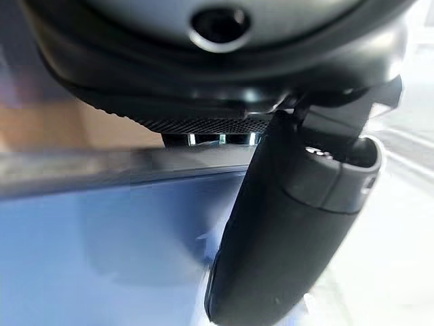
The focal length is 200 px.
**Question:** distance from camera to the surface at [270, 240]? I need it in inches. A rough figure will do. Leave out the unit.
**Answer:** 3

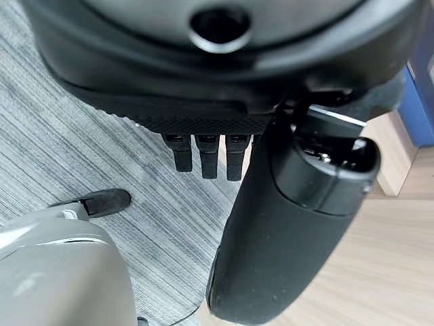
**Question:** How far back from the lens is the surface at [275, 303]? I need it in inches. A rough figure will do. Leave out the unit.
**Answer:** 3

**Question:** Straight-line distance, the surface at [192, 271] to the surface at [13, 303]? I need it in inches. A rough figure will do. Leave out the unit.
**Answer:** 23

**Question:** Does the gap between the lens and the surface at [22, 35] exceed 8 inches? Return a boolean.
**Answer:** true

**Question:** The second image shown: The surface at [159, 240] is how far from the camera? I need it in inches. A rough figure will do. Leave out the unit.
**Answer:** 24

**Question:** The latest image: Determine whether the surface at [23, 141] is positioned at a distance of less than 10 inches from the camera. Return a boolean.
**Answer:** false

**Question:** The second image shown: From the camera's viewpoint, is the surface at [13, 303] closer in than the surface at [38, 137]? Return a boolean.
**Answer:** true

